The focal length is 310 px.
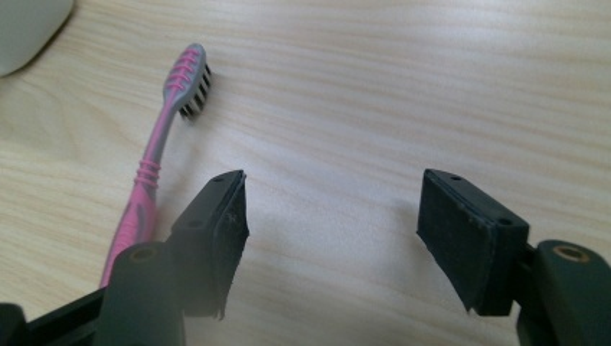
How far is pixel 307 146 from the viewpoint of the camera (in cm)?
13.3

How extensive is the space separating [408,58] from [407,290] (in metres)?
0.10

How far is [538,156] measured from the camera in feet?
0.41

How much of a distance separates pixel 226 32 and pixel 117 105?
0.06 meters

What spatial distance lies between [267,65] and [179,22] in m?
0.06

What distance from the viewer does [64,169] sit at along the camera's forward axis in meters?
0.14

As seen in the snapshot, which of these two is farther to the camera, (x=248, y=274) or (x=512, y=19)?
(x=512, y=19)

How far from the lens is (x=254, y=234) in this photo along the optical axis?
0.12 metres

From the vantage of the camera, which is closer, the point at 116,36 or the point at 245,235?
the point at 245,235

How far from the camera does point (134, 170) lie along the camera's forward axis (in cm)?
13.6

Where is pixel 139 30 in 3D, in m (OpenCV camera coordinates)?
(-0.088, -0.075, 0.165)

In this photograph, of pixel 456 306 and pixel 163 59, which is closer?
pixel 456 306

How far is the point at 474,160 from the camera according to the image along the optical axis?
12.5 cm

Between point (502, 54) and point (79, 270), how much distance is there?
7.93 inches

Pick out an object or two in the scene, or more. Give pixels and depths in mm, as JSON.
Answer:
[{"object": "toothbrush", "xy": [154, 162], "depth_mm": 118}]

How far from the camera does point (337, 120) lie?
136 mm

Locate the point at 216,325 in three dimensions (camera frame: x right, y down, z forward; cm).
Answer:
(-3.2, 5.5, 11.3)

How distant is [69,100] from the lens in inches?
6.01
